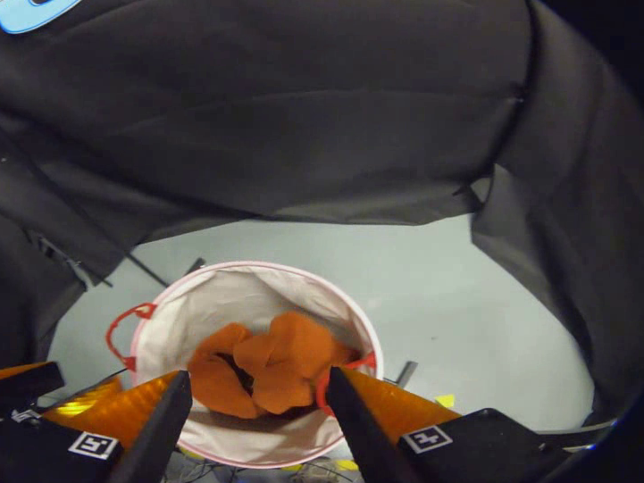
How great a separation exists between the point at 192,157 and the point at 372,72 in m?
0.487

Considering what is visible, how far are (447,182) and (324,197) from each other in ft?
1.432

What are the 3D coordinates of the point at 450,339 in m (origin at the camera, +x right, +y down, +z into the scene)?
(0.433, 0.343, 0.806)

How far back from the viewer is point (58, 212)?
63.6 cm

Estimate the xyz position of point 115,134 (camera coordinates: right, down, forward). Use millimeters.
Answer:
(-467, -302, 499)

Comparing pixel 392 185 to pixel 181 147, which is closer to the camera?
pixel 181 147

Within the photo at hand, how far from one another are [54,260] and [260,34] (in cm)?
117.7

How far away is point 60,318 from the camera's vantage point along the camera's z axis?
34.35 inches

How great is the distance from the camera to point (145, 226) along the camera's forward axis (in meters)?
0.861

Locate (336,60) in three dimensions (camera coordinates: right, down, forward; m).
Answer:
(0.054, -0.398, 0.454)

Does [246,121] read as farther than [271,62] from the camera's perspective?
Yes

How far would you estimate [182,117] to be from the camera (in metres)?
0.515

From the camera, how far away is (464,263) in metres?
0.930

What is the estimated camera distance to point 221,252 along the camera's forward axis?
96.2 cm

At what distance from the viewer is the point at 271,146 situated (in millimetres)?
655

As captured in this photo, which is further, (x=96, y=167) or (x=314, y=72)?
(x=96, y=167)

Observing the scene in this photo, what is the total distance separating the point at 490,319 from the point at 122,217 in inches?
52.46

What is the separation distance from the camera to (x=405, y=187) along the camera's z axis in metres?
0.895

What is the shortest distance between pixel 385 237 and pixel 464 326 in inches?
17.51

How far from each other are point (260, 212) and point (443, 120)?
2.088ft

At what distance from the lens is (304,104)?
0.552 metres
